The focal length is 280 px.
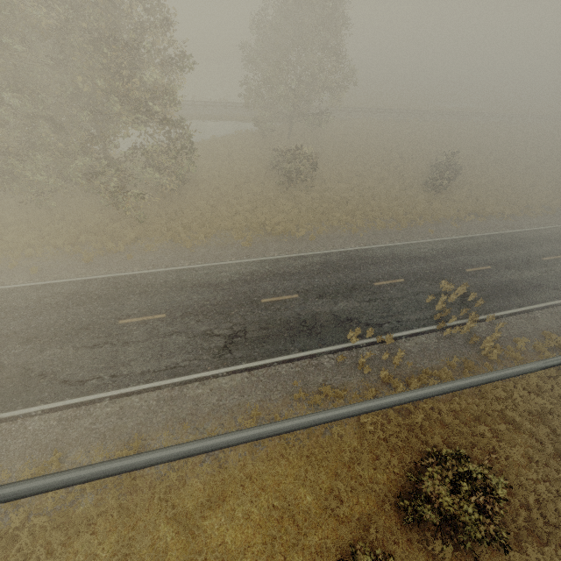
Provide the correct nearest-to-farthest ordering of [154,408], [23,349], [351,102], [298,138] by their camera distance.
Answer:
1. [154,408]
2. [23,349]
3. [298,138]
4. [351,102]

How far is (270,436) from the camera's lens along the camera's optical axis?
5.41 feet

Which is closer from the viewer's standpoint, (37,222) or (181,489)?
(181,489)

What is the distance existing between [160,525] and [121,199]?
54.1 ft

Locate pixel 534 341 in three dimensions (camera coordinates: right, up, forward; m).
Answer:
(14.87, -3.57, 16.44)

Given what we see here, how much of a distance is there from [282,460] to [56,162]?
21.8m

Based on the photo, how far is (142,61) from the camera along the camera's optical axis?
1580 cm

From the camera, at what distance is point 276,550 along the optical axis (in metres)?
9.28

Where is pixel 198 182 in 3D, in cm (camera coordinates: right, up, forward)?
(-719, 857, 2461)

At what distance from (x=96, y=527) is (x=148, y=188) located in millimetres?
21853

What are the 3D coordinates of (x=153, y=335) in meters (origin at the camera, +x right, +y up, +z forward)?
(-6.30, -2.73, 13.96)

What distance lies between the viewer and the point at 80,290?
15.4 metres

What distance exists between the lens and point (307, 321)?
50.9 feet

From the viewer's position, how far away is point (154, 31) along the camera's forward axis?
14891mm

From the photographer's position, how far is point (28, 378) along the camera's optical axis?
12031 millimetres

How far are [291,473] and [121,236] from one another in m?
17.4

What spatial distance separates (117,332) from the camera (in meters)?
13.9

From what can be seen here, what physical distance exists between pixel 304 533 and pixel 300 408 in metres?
4.17

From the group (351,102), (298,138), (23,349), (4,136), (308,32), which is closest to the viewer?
(23,349)

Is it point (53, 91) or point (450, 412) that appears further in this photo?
point (53, 91)

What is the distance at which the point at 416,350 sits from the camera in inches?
599

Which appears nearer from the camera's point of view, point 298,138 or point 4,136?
point 4,136
